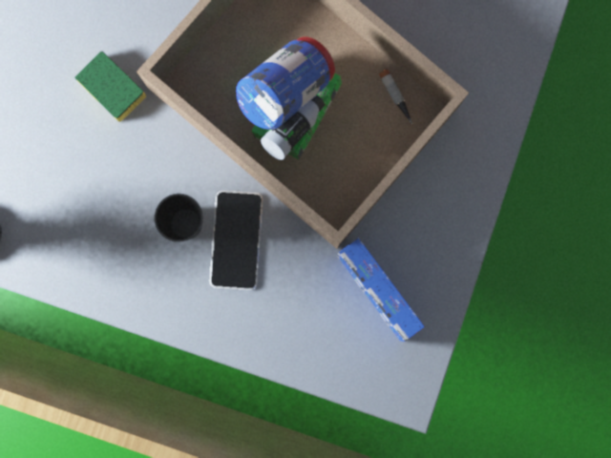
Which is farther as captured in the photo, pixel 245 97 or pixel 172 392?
pixel 172 392

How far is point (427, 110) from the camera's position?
6.148ft

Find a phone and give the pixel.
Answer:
(236, 240)

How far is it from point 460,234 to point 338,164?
224 millimetres

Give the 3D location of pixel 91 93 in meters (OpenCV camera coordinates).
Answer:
(-0.337, -0.214, 1.843)

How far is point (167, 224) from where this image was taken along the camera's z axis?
1.828 metres

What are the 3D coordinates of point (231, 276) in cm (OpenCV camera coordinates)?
(-11.7, 7.5, 184.7)

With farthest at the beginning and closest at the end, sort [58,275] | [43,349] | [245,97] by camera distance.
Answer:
[43,349]
[58,275]
[245,97]

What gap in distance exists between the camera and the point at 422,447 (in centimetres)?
250.6

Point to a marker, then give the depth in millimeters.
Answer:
(394, 93), 1860 millimeters

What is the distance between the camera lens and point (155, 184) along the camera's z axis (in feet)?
6.128

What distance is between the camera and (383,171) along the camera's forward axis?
1.866 meters

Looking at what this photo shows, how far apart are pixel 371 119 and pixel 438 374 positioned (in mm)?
418

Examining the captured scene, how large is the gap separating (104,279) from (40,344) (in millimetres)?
696

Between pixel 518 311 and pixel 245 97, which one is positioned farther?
pixel 518 311

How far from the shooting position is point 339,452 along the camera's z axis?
2.369m

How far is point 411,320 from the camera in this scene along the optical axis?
5.759ft

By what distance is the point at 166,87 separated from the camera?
5.772ft

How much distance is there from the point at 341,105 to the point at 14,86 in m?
0.526
